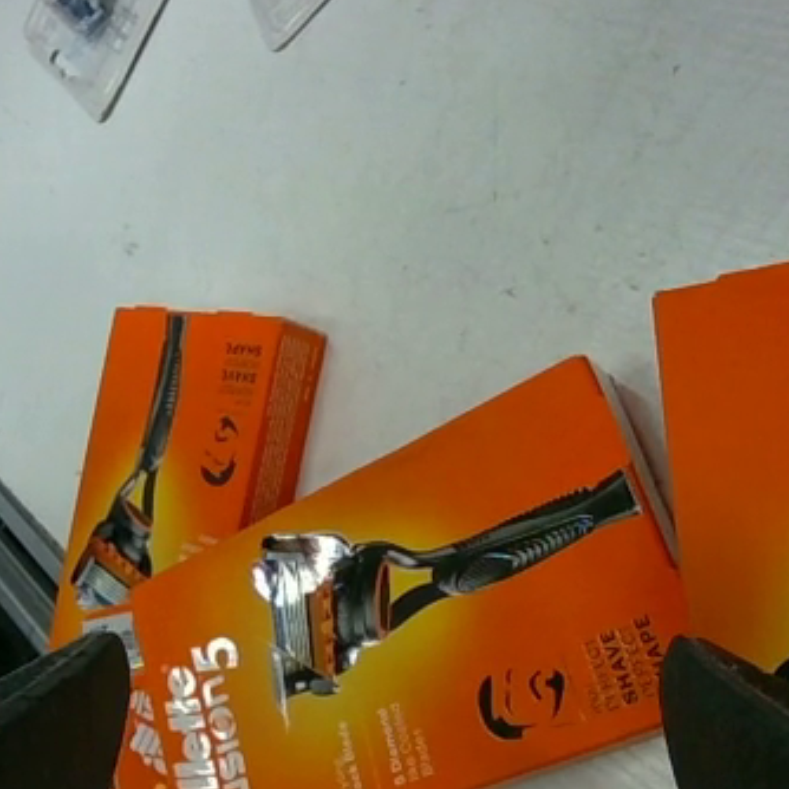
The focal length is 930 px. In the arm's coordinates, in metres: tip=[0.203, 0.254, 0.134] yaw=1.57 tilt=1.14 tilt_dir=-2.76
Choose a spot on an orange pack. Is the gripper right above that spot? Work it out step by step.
Orange pack: at (447, 572)
Spot straight below the gripper: (690, 642)
Error right in the picture ≈ -0.057 m
Error up in the picture ≈ 0.019 m
Picture right, in the arm's axes = (cos(yaw), sin(yaw)) = (cos(1.57), sin(1.57)) = (0.001, 1.000)
Picture up, in the arm's axes = (-sin(yaw), cos(yaw)) = (-1.000, 0.001)
Move = error right × picture right + error up × picture up = -0.057 × (0.001, 1.000) + 0.019 × (-1.000, 0.001) = (-0.019, -0.057) m
Target = tip + move = (0.203, 0.254) + (-0.019, -0.057) = (0.184, 0.197) m
Distance to move = √((-0.019)² + (-0.057)²) = 0.060 m
Lined up (within 0.02 m)? 0.060 ≥ 0.02, so no
